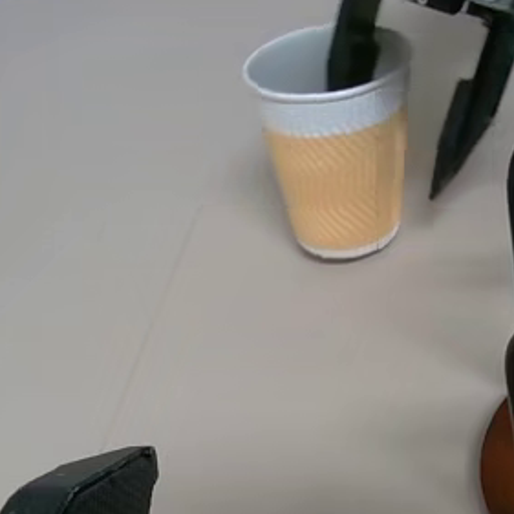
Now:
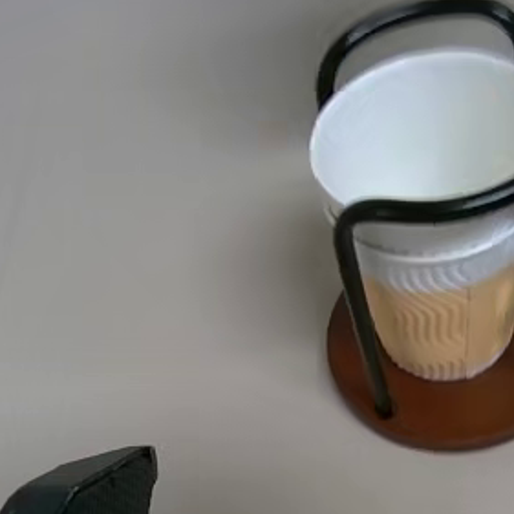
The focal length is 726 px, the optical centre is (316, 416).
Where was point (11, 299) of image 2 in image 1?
[156, 371]
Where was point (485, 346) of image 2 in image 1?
out of view
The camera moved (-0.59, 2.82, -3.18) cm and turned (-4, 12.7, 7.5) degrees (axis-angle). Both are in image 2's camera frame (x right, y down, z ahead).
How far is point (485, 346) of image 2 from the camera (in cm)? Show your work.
Match in image 1: out of view, so can't triangulate
Depth by eye ≈ 26.4 cm
